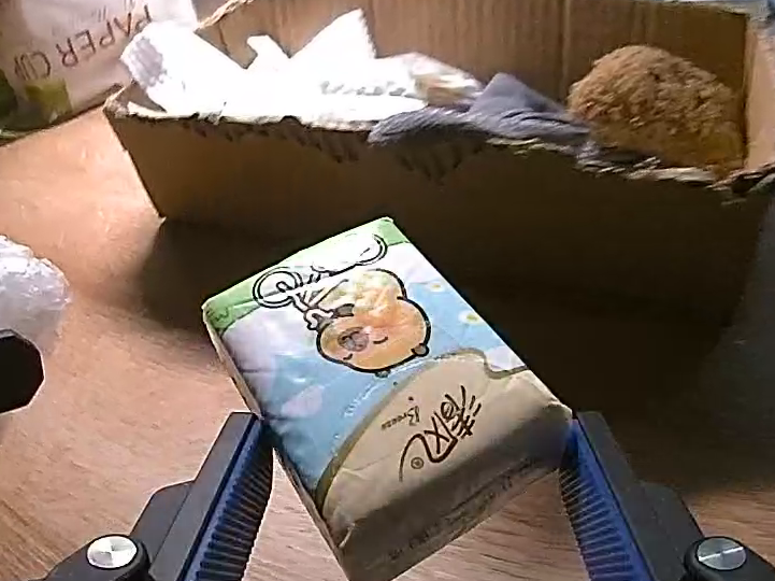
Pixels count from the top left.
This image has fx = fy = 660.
Operator: Would cropping away the left half of this picture keep the part of the cardboard box at pixel column 504, row 214 in view?
Options: no | yes
Robot: yes
Operator: Splitting the photo down the middle, which half would be safe to throw away if the part of the cardboard box at pixel column 504, row 214 is needed, right or left?
Options: left | right
Robot: left
